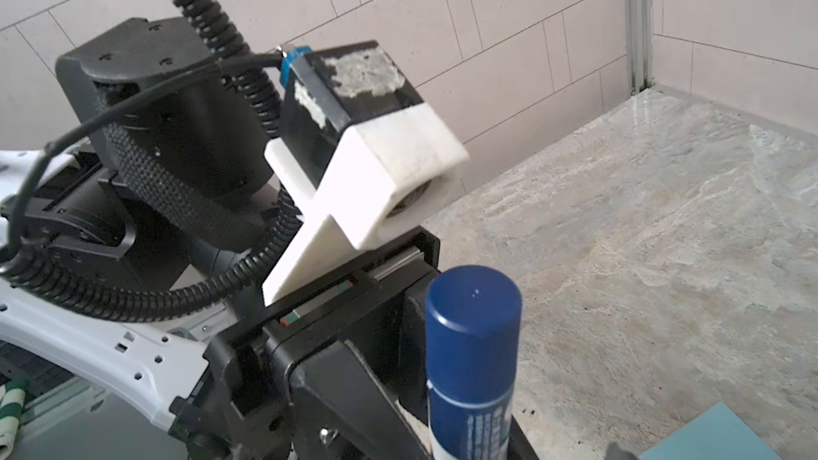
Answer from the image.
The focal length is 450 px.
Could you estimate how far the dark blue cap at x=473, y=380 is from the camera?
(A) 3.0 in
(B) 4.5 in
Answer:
B
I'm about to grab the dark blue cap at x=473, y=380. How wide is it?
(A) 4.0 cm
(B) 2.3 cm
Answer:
B
